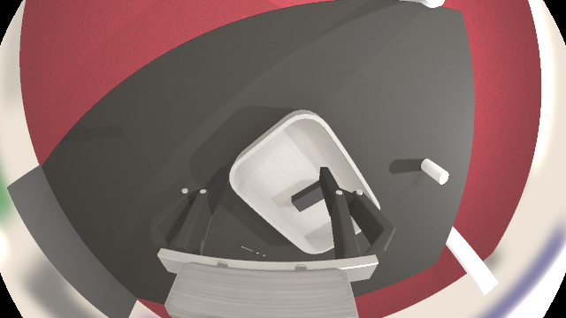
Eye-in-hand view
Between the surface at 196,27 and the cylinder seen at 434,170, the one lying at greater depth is the surface at 196,27.
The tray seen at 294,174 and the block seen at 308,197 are 48 millimeters apart.
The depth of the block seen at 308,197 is 329 millimeters.
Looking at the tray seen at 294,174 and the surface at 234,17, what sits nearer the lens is the tray seen at 294,174.
